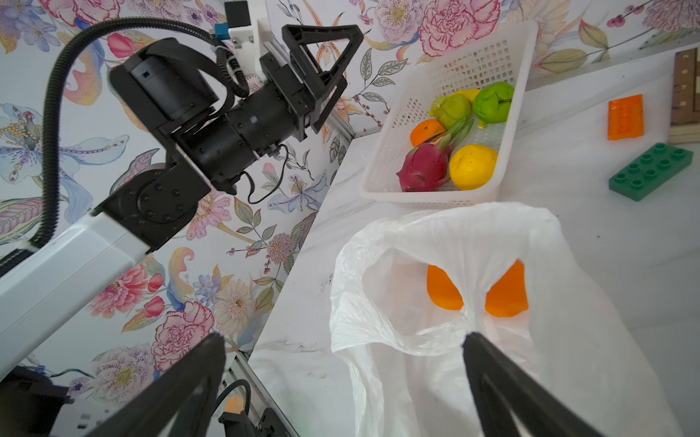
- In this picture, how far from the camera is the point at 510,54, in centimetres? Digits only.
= 46.6
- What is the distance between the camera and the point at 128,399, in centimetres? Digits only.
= 53.5
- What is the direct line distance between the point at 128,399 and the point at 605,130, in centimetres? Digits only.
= 100.3
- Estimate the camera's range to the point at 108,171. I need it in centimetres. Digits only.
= 50.6
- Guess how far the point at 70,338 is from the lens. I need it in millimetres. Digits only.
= 478
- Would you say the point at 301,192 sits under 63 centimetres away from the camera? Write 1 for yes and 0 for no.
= 0
